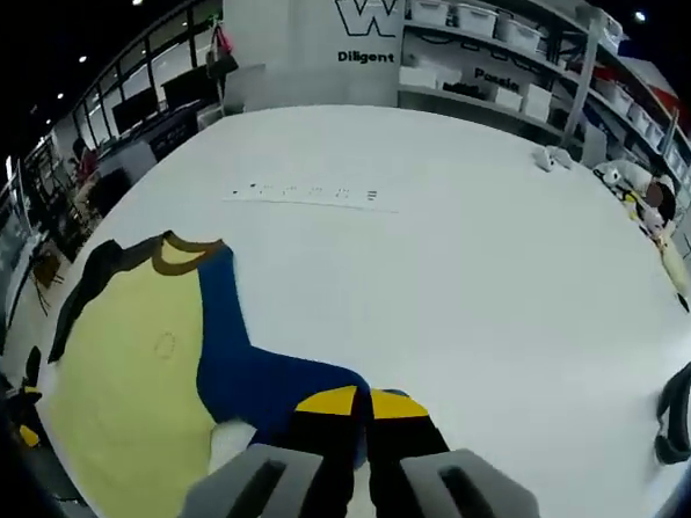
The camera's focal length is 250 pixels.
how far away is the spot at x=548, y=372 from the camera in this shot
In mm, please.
162 mm

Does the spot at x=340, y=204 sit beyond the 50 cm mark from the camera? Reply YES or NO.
NO

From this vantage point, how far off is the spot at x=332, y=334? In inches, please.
8.3 in

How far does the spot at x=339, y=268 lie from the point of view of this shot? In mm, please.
260 mm

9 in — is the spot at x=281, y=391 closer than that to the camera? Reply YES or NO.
YES

